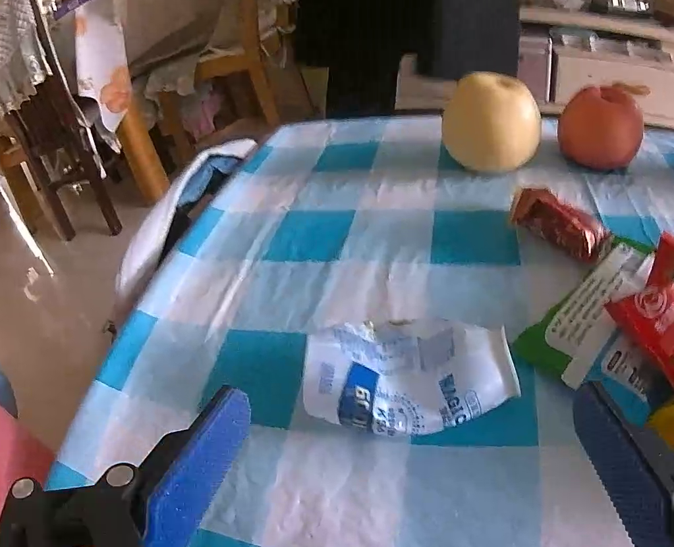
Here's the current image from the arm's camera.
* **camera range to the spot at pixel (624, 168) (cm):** 27
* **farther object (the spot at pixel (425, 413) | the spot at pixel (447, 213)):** spot at pixel (447, 213)
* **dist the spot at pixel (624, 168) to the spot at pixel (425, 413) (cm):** 28
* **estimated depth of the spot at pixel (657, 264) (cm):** 15
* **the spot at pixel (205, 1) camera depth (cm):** 99
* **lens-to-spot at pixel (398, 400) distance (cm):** 16
